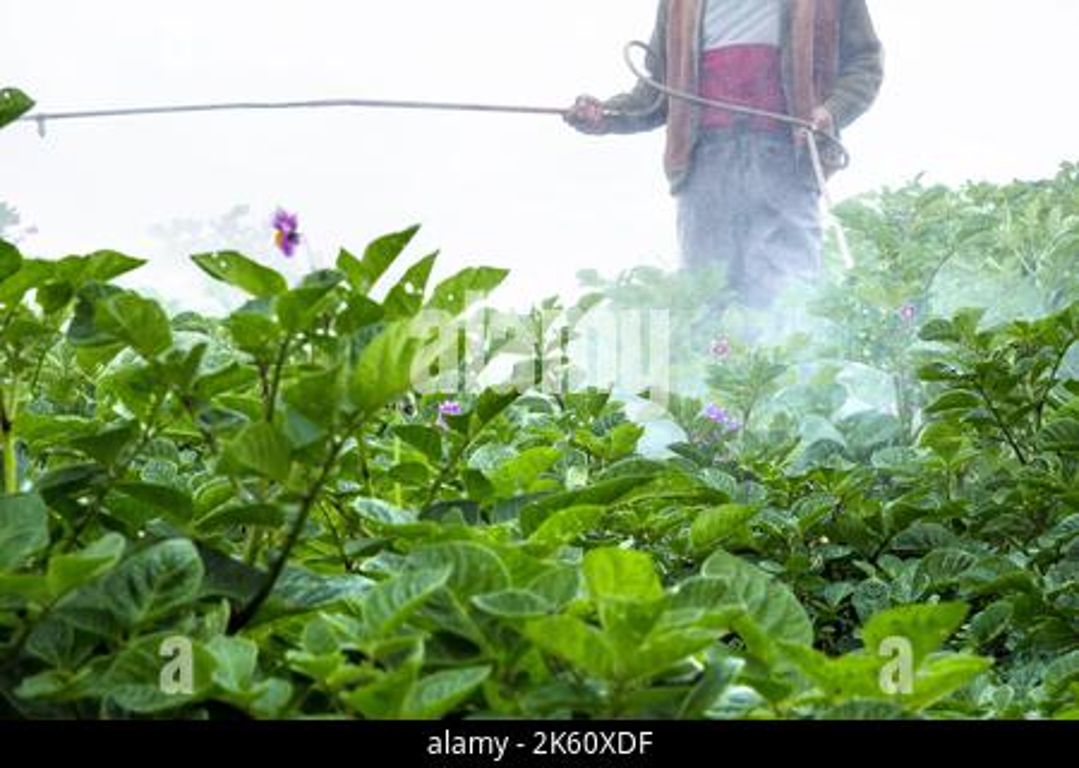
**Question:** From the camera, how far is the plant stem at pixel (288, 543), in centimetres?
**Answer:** It's roughly 231.1 centimetres from the lens.

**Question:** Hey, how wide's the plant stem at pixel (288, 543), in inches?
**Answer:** Somewhere near 0.3 inches.

